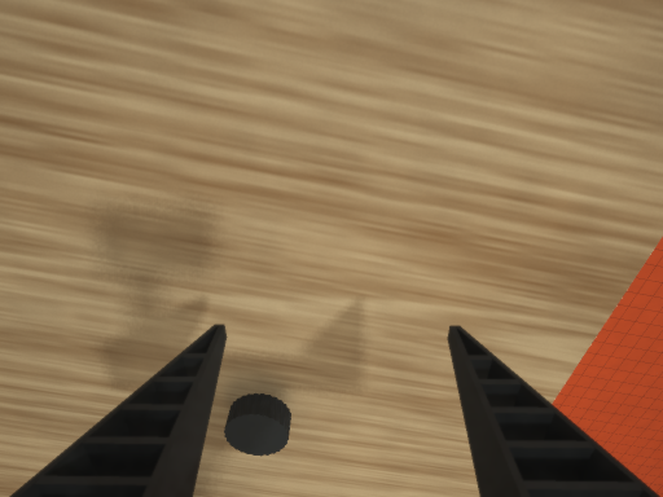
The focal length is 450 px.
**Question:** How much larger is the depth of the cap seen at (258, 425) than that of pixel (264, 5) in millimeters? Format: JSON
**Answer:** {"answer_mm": 91}

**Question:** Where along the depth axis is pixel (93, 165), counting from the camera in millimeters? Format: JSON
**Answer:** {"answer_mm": 187}

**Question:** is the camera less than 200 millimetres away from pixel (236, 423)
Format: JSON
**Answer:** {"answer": false}

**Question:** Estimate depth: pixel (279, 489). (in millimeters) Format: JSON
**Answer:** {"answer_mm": 302}

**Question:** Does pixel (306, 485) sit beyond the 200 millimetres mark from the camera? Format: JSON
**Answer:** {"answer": true}

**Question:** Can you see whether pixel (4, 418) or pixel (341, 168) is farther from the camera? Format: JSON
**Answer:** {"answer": "pixel (4, 418)"}

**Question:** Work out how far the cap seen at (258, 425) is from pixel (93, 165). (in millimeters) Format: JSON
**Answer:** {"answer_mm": 155}

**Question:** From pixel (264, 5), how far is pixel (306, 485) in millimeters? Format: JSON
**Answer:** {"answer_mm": 280}

